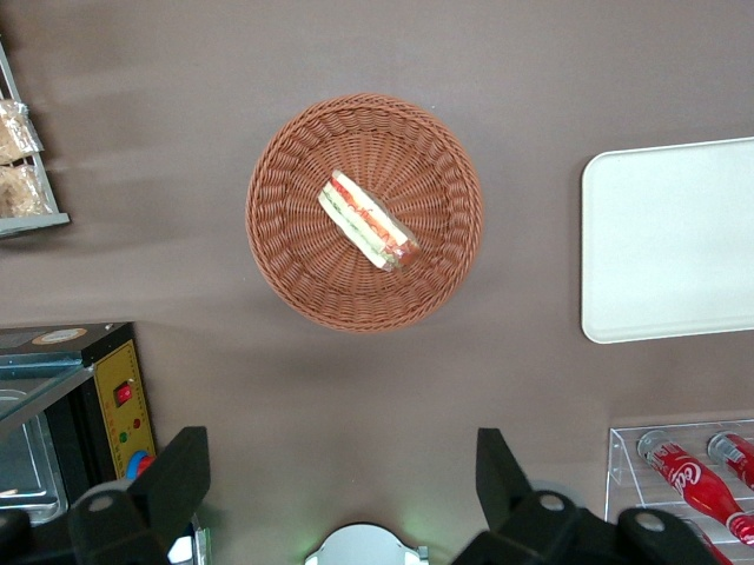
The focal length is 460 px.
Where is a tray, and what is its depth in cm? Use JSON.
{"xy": [668, 211], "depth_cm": 61.3}
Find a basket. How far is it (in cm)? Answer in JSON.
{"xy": [394, 147], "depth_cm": 58.5}
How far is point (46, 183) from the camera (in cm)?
58.2
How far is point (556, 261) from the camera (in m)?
0.63
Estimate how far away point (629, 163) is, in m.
0.60
